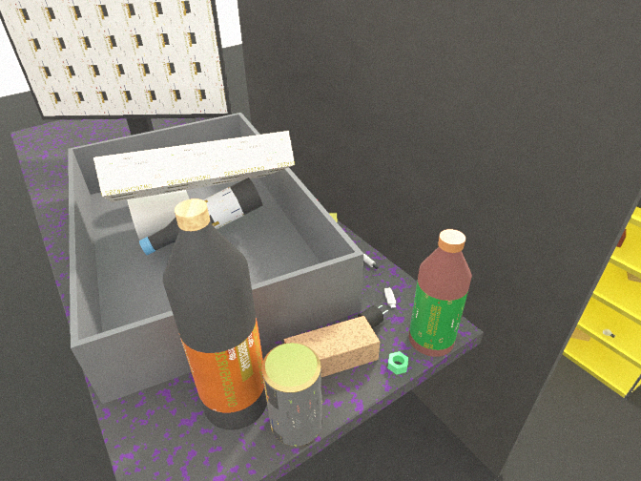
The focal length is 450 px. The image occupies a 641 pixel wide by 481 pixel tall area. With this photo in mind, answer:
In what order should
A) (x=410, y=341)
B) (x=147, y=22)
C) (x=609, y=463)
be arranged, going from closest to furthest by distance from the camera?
(x=410, y=341) < (x=147, y=22) < (x=609, y=463)

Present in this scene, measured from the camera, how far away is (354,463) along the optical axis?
53.63 inches

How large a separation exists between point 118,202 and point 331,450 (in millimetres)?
978

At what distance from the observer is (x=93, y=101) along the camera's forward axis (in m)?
1.090

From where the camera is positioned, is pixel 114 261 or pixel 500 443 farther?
pixel 500 443

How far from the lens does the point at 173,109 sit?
109.3cm

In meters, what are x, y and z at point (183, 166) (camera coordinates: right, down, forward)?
(-0.208, -0.112, 0.664)

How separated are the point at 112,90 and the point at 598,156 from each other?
3.421 feet

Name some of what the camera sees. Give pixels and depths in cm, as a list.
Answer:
- monitor (119, 58): 102.2 cm
- plug (373, 315): 67.8 cm
- bottle (216, 319): 43.7 cm
- box (341, 345): 61.6 cm

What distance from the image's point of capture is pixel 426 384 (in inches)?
57.56

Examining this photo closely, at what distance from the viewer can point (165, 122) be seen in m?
1.342

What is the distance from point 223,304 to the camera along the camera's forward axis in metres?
0.430

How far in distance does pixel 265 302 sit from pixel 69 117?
2.855ft

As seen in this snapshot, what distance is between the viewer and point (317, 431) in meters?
0.546

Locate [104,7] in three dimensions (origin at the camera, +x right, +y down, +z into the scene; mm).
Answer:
(-478, -516, 954)

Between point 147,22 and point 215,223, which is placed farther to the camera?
point 147,22

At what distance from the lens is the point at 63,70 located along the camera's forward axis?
1.044m

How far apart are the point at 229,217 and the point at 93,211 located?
0.370 m
